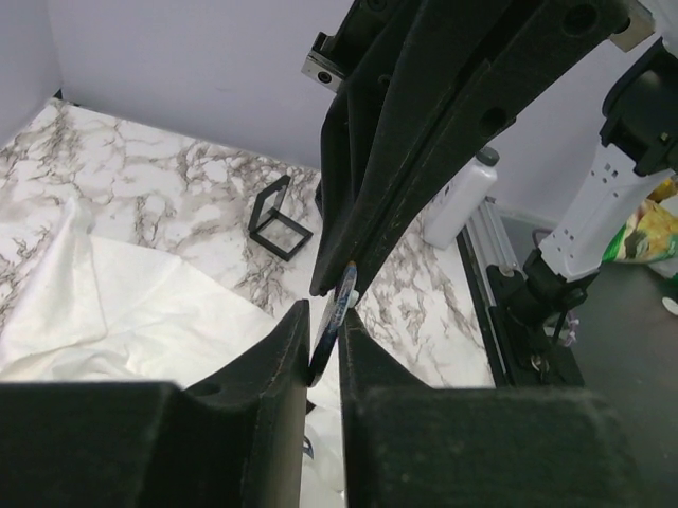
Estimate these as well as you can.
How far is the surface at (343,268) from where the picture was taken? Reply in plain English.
It's 143 millimetres away.
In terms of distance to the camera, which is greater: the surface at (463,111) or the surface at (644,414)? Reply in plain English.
The surface at (644,414).
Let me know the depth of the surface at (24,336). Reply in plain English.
Depth: 384 millimetres.
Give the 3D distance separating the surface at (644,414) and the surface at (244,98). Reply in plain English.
approx 810 millimetres
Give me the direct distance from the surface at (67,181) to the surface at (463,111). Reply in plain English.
That's roughly 596 millimetres.
